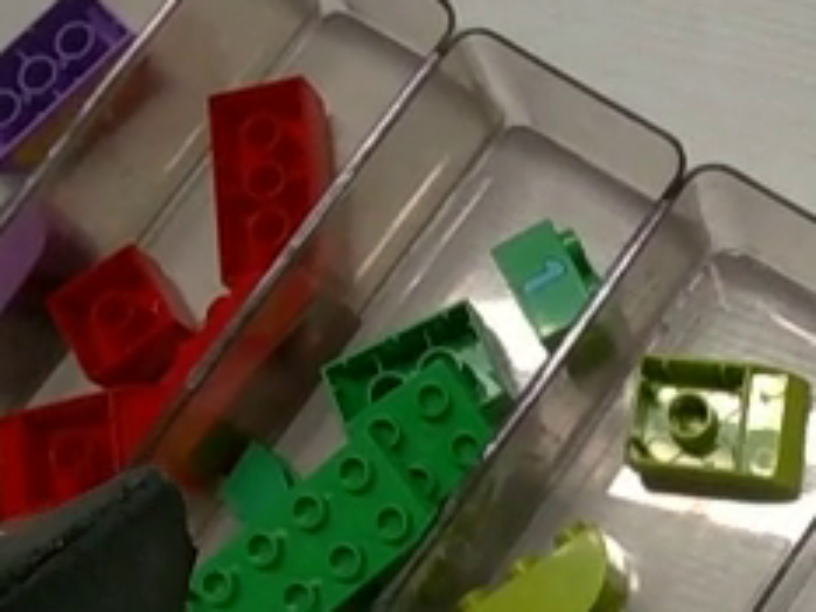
[request] Could the gripper sweep through the whole left half of the photo and hit the purple plastic brick at <68, 43>?
[reply] yes
[request] If a visual-servo error is the yellow-green lego at <716, 421>'s pixel position minus the purple plastic brick at <68, 43>'s, does the x part of that error point right or left?
[reply] right
